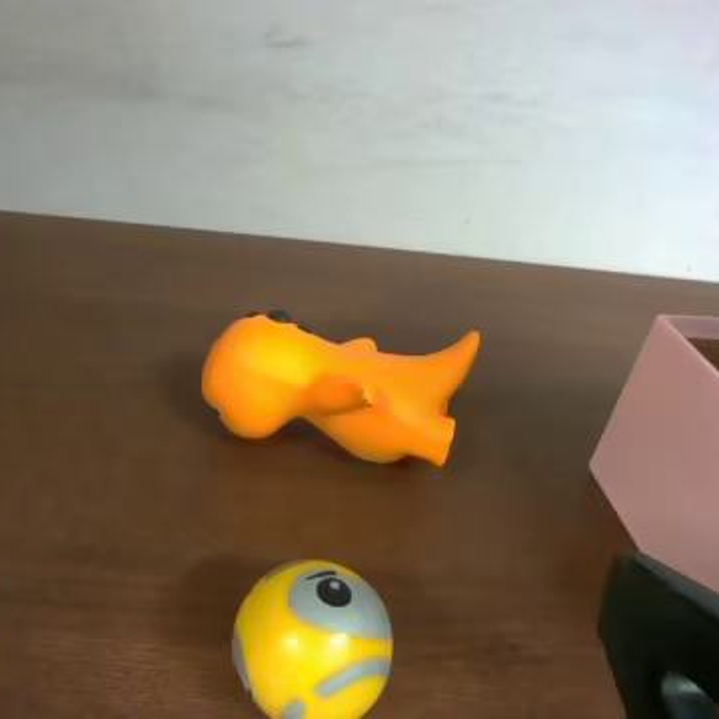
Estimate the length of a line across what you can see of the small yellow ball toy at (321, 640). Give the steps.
Real size ≈ 5.4 cm
Endpoints: (234, 640), (390, 640)
Apparent size = 390 − 234 = 156 px
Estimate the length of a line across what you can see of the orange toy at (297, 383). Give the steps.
Real size ≈ 12.8 cm
Endpoints: (205, 374), (447, 399)
Apparent size = √((447 − 205)² + (399 − 374)²) = 243 px
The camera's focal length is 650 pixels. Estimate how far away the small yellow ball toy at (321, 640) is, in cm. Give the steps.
Distance from the camera = focal length × real size / apparent size = 650 × 5.4 / 156 = 22.5 cm
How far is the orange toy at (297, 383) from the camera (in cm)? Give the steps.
Distance from the camera = focal length × real size / apparent size = 650 × 12.8 / 243 = 34.2 cm
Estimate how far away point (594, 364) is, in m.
0.477
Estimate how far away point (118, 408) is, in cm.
38.5
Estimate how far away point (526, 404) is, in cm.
42.7
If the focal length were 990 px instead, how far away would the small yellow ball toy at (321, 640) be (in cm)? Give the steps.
Distance from the camera = focal length × real size / apparent size = 990 × 5.4 / 156 = 34.3 cm
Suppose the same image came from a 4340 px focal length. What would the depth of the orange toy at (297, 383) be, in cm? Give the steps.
Distance from the camera = focal length × real size / apparent size = 4340 × 12.8 / 243 = 228.6 cm
